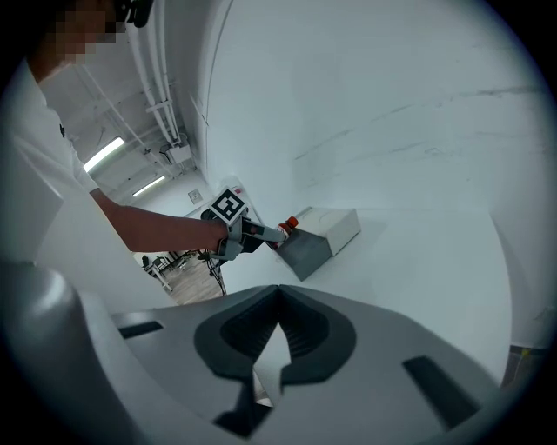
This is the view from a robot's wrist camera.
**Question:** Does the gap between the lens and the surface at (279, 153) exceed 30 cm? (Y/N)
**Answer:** Y.

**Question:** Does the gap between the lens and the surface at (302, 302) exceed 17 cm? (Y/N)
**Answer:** N.

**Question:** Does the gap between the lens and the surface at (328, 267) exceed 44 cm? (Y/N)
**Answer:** N.

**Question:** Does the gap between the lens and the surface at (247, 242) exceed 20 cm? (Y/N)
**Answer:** Y.

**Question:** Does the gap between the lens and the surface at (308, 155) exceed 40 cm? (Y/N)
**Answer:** Y.

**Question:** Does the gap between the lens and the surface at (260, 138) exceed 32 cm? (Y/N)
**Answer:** Y.

